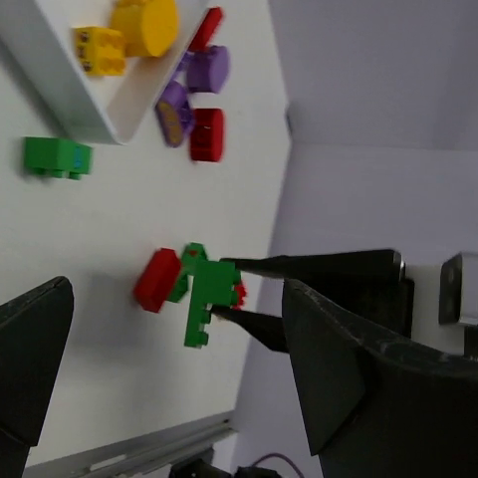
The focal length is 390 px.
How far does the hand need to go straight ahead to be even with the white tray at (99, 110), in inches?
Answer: 5.6 inches
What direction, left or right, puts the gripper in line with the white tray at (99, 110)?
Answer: left
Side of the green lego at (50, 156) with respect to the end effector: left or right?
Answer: left
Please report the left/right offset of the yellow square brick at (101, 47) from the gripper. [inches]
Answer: 2.3 inches to the left
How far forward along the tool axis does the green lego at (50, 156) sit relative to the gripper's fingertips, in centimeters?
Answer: 11.4 centimeters
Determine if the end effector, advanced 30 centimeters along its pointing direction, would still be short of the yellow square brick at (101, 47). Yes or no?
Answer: no
